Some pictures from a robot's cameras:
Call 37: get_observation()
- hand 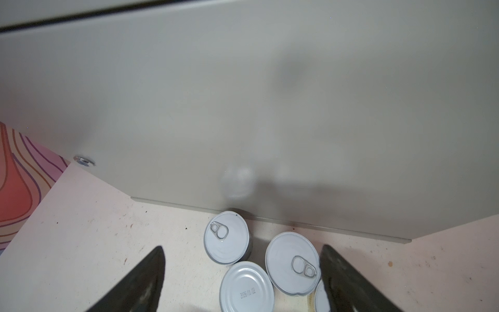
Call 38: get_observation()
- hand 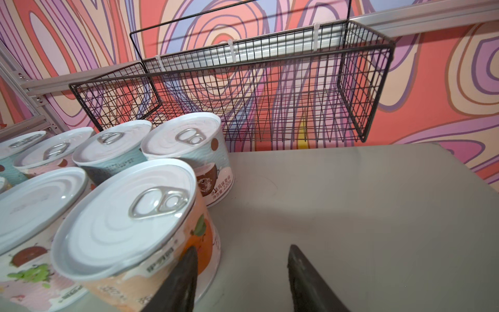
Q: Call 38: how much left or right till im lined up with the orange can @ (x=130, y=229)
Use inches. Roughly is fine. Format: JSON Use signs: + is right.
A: {"right_in": -2}
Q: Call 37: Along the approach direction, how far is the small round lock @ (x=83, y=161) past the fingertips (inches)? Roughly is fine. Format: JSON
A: {"estimate_in": 7}
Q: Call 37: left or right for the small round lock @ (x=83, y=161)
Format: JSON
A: {"estimate": "left"}
